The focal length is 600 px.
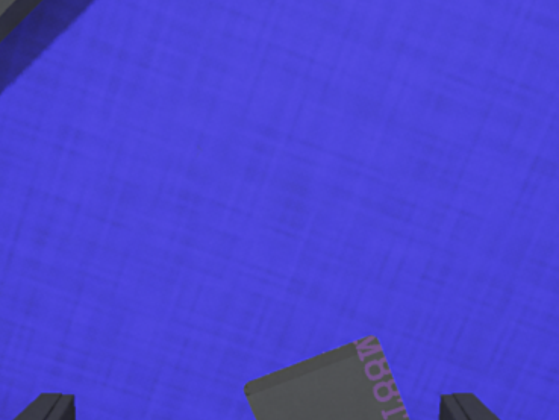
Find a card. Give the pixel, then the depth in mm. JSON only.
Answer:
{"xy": [337, 413], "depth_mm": 230}

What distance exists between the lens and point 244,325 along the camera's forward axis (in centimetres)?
22.3

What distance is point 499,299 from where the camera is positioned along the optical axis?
0.734ft

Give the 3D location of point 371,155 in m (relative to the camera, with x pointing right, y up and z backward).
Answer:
(0.032, 0.019, -0.212)

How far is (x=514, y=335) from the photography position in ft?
0.744

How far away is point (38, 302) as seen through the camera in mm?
219

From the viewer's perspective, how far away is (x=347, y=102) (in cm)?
20.8

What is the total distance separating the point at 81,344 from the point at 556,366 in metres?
0.178

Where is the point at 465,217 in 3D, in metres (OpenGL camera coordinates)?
(0.067, -0.003, -0.217)

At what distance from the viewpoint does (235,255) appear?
0.713 feet

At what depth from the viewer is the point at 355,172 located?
0.213 meters

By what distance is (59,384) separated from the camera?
22.5cm
